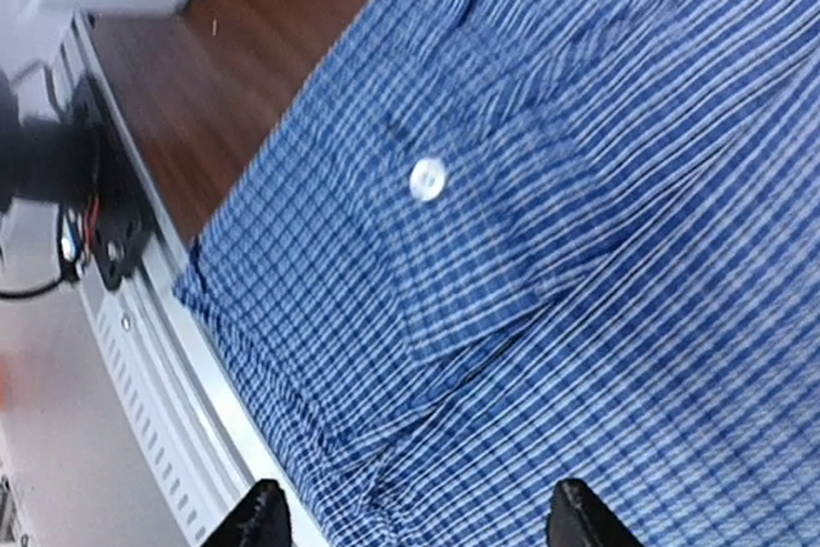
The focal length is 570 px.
To center on the shirt at pixel (x=652, y=114), the arm must translate right.
The range from the camera to the shirt at pixel (x=652, y=114) is 6.0 in.
